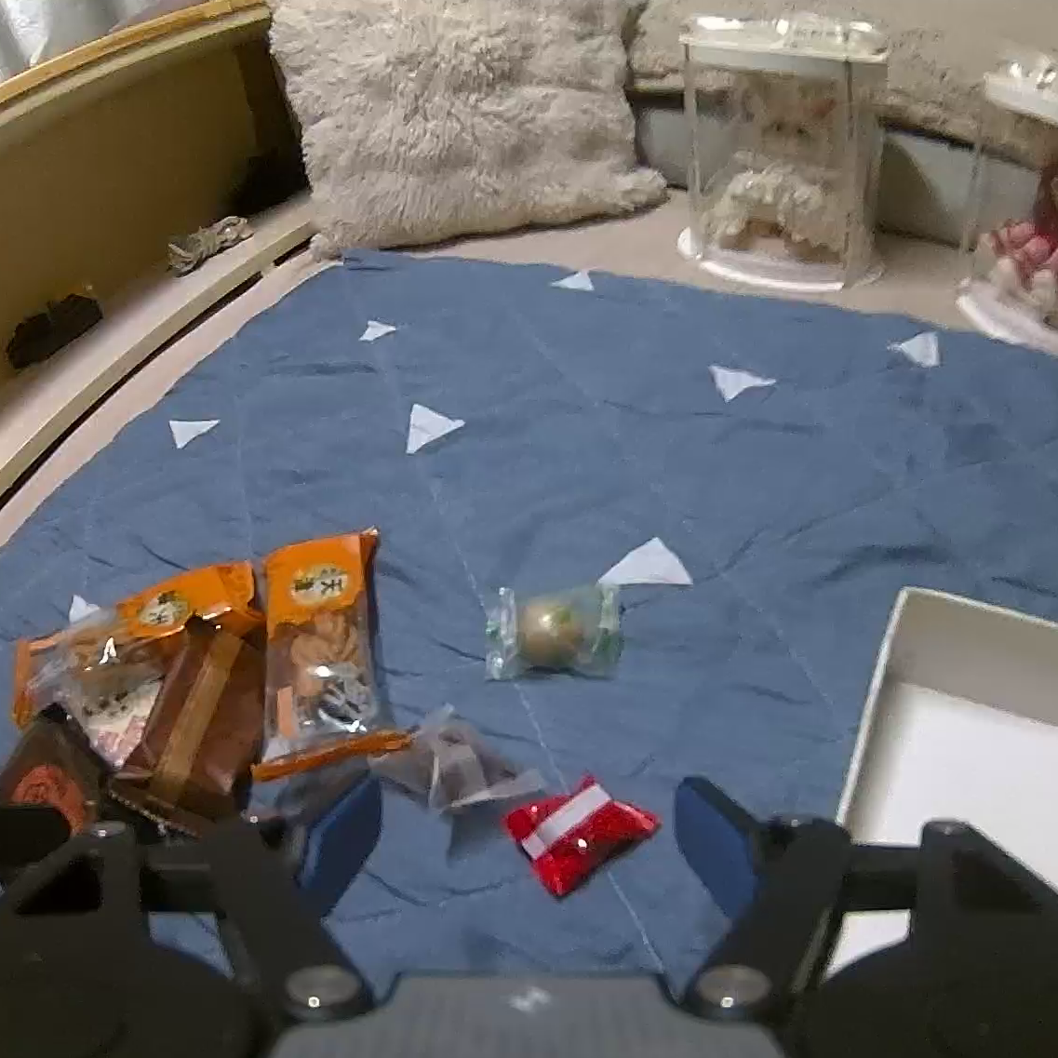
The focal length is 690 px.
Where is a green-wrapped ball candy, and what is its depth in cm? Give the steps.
Location: (552, 632)
Opposite edges: (485, 634), (620, 629)
Size in pixels = √((620 − 485)² + (634 − 629)²) = 135 px
Real size ≈ 5.9 cm
Depth = focal length × real size / size in pixels = 690 × 5.9 / 135 = 30.2 cm
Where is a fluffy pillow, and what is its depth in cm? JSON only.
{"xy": [454, 117], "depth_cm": 50.5}
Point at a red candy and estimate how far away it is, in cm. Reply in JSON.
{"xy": [581, 833], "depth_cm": 23.1}
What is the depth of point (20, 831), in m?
0.153
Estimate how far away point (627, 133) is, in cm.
57.7
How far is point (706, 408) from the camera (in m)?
0.376
